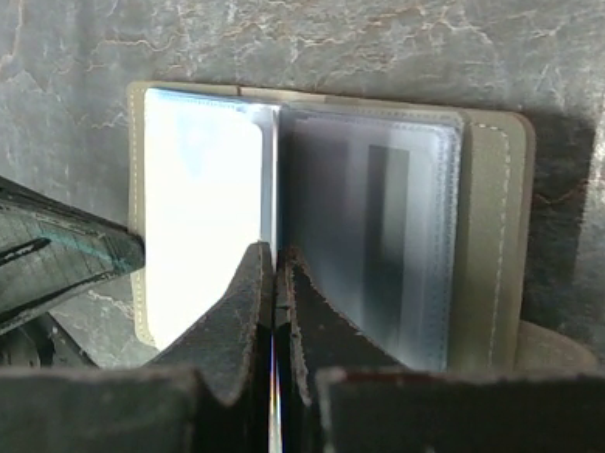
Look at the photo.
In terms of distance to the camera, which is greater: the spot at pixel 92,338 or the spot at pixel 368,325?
the spot at pixel 92,338
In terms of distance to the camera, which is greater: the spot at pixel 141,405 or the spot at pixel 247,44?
the spot at pixel 247,44
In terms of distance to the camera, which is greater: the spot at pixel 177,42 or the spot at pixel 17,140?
the spot at pixel 17,140
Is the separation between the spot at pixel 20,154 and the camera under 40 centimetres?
yes
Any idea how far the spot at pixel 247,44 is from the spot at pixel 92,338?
18.5 centimetres
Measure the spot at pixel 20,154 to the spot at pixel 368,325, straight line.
26.7 centimetres
